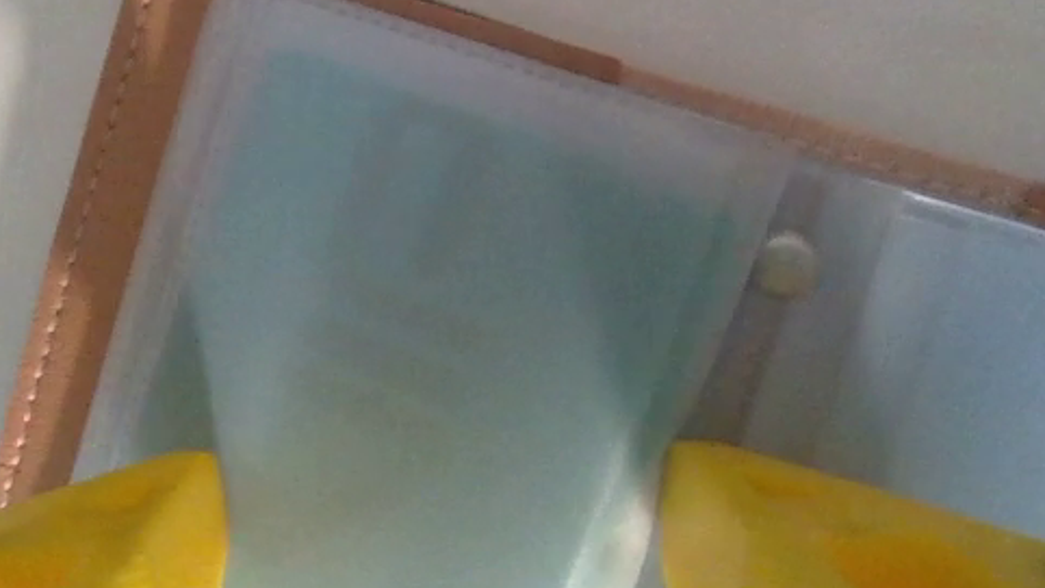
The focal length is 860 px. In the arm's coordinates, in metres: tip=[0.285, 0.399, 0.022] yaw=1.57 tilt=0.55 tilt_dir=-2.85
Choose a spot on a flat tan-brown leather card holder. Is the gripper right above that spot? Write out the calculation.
Flat tan-brown leather card holder: at (85, 278)
Going straight down, the gripper lands at: (451, 472)
Gap right in the image ≈ -0.046 m
Gap up in the image ≈ 0.024 m
Image right, in the arm's axes = (cos(yaw), sin(yaw)) = (cos(1.57), sin(1.57)) = (0.001, 1.000)
Image up, in the arm's axes = (-sin(yaw), cos(yaw)) = (-1.000, 0.001)
Move = gap right × image right + gap up × image up = -0.046 × (0.001, 1.000) + 0.024 × (-1.000, 0.001) = (-0.024, -0.046) m
New position = tip + move = (0.285, 0.399) + (-0.024, -0.046) = (0.261, 0.353) m
Length of the move = √((-0.024)² + (-0.046)²) = 0.052 m
Lined up (within 0.02 m)? 0.052 ≥ 0.02, so no
